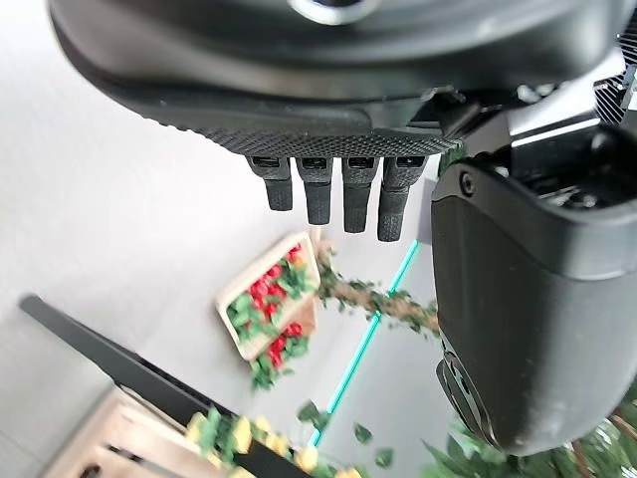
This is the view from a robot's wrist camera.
is the point at (x=219, y=454) behind the point at (x=486, y=336) depth-wise
True or false?
Answer: True
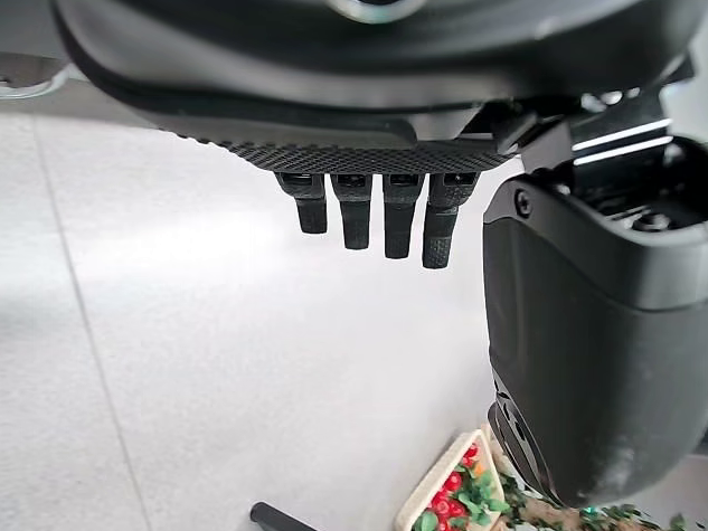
is the point at (x=619, y=474) behind the point at (x=245, y=269) depth-wise
True or false?
Answer: False
